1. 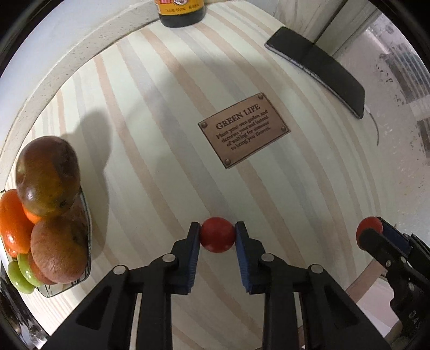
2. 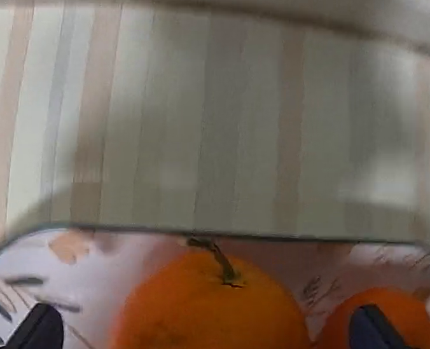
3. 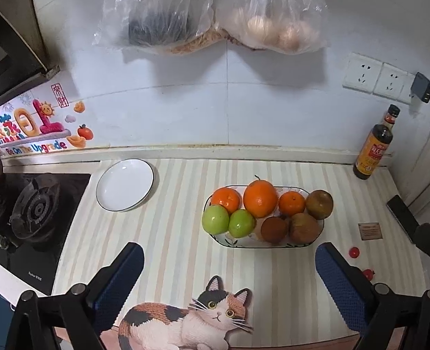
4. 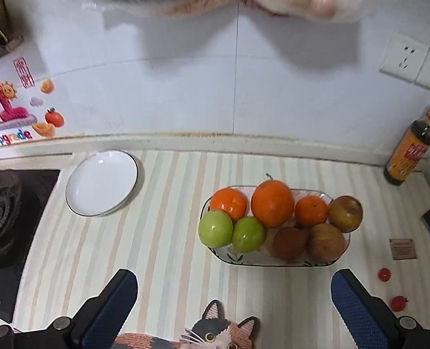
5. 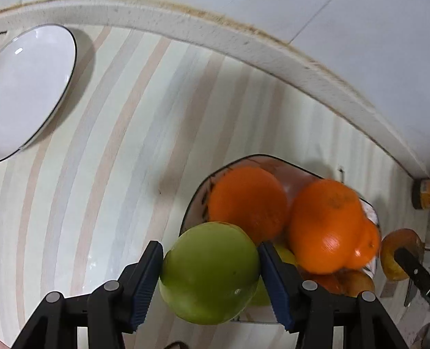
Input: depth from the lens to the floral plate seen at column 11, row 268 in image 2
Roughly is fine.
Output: roughly 15 cm
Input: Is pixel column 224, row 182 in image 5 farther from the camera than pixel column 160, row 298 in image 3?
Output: no
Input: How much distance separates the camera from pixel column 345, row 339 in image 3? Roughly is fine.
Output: roughly 27 cm
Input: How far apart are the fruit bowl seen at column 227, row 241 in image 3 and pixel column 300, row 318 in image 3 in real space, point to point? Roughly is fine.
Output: roughly 23 cm
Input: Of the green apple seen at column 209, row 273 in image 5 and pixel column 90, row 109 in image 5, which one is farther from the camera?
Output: pixel column 90, row 109 in image 5
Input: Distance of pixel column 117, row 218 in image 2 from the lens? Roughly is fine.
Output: roughly 18 cm
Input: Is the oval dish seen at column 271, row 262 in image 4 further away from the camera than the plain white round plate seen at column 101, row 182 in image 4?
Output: no
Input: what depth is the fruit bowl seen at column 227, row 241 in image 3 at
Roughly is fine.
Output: roughly 43 cm
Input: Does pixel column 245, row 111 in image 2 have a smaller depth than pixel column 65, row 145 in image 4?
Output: yes
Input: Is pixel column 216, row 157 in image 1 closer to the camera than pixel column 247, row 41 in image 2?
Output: yes
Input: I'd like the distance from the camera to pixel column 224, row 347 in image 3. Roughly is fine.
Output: roughly 30 cm
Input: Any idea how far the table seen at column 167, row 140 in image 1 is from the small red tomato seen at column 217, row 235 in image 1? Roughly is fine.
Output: roughly 10 cm
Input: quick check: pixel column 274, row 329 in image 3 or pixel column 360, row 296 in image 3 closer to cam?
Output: pixel column 360, row 296 in image 3
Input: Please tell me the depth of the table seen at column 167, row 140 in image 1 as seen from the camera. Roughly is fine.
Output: roughly 15 cm
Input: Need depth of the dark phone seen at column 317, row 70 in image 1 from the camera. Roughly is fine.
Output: roughly 14 cm
